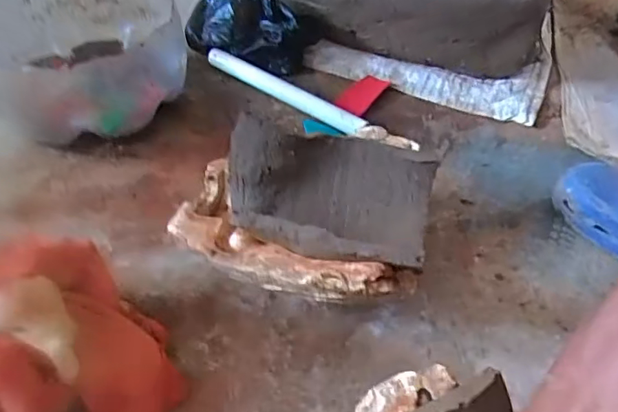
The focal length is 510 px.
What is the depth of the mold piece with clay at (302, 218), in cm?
49.1
